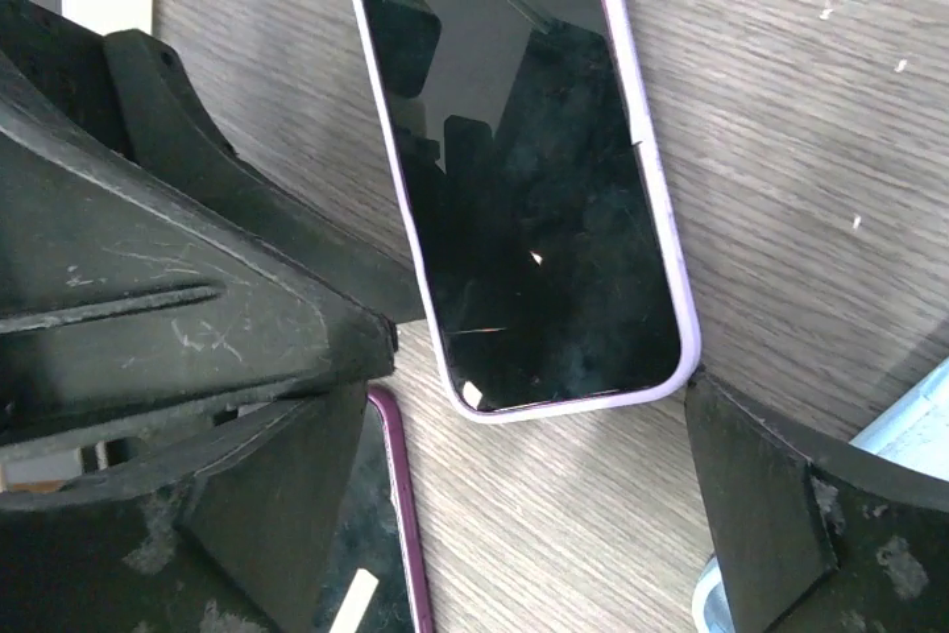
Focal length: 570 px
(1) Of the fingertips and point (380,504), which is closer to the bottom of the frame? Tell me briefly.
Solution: Point (380,504) is closer to the bottom edge than the fingertips.
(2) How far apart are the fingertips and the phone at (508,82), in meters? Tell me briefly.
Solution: Estimated at 0.080 m.
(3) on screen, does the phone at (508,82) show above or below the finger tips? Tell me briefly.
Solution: In the picture, the phone at (508,82) is above the finger tips.
